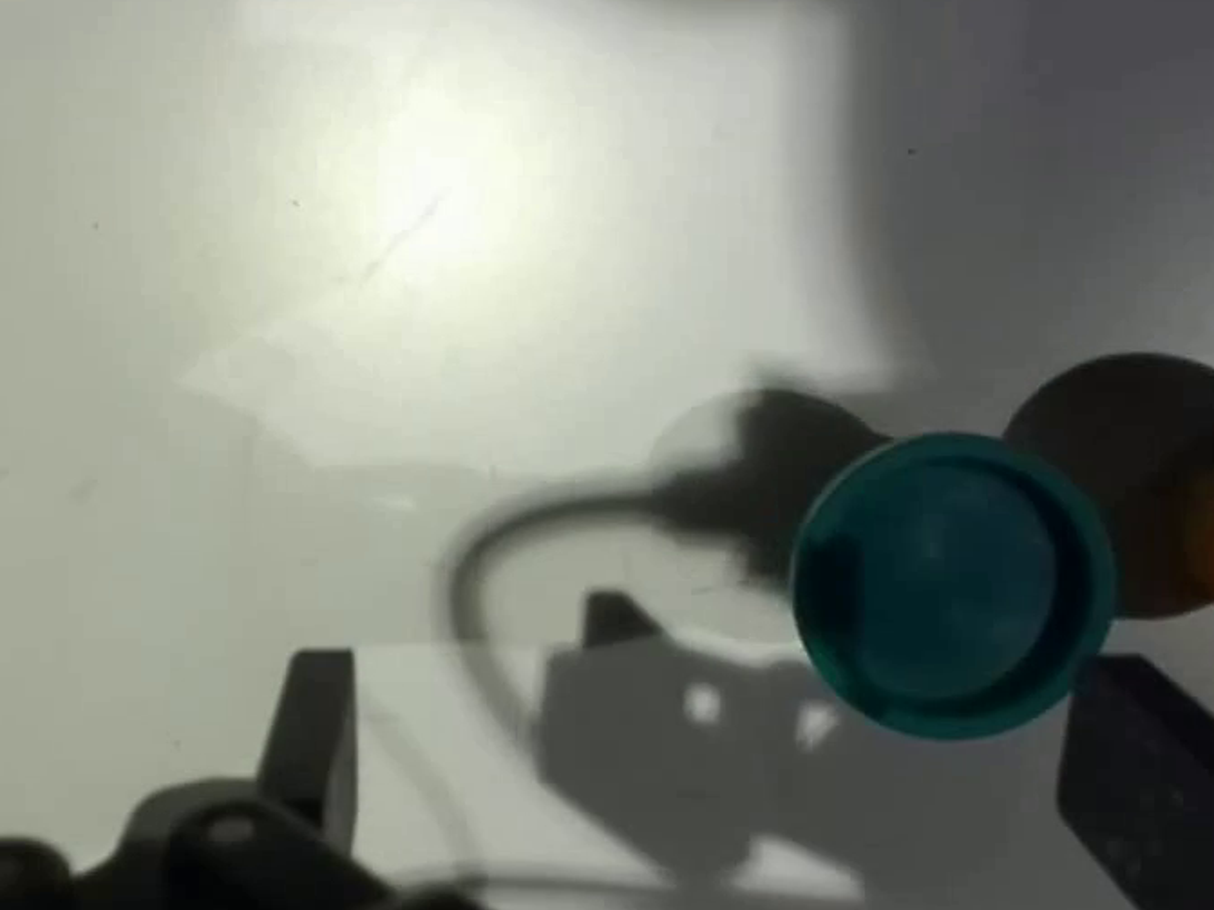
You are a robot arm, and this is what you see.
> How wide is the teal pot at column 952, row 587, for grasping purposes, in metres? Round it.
roughly 0.05 m
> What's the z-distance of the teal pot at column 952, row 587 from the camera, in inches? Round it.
9 in or so.
